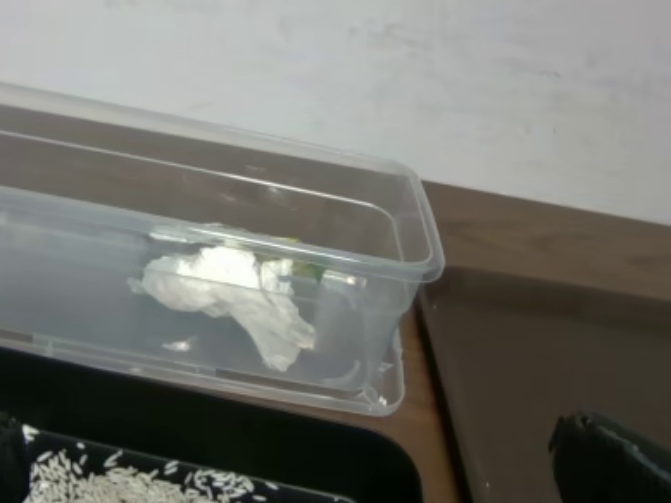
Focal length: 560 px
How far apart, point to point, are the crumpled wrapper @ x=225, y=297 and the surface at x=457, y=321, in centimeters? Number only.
20.1
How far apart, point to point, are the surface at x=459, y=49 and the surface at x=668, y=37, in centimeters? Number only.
20.7
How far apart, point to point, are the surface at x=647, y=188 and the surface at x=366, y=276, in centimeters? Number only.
52.6
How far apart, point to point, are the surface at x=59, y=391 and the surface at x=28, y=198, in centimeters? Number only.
9.3
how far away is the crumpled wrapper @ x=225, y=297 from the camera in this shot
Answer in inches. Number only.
11.4
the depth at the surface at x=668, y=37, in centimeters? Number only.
57.9
